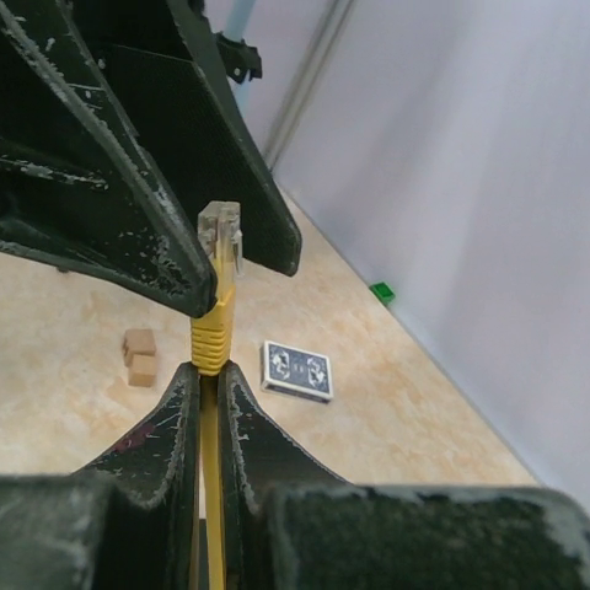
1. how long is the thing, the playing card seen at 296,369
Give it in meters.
0.09 m.
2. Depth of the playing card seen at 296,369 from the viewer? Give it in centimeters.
66 cm.
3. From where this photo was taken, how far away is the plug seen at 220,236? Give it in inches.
5 in.
